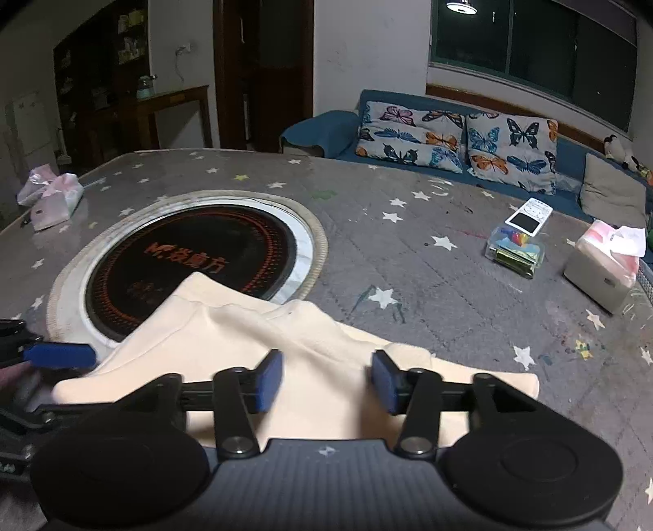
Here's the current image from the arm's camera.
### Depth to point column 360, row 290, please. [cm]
25.5 cm

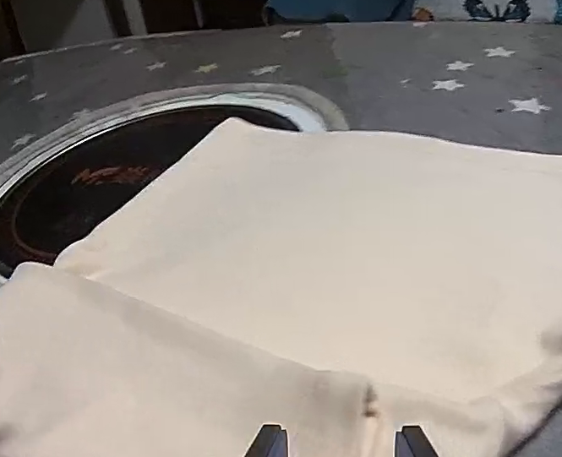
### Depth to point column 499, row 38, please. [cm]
55.0 cm

